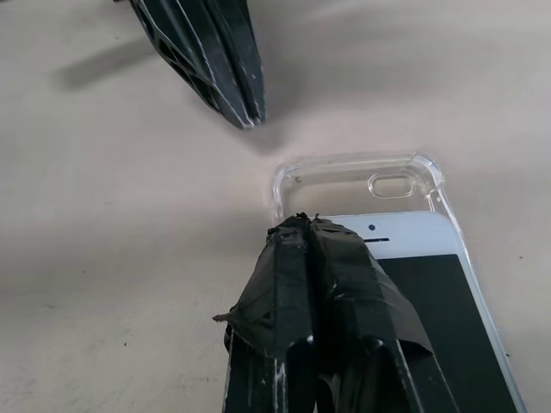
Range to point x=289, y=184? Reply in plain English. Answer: Its depth is about 4.5 inches.
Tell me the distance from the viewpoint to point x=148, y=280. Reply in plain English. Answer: Its depth is about 4.0 inches.
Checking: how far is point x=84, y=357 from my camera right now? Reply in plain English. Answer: Roughly 3.6 inches from the viewpoint.
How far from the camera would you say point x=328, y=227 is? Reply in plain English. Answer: Point x=328, y=227 sits about 3.7 inches away.
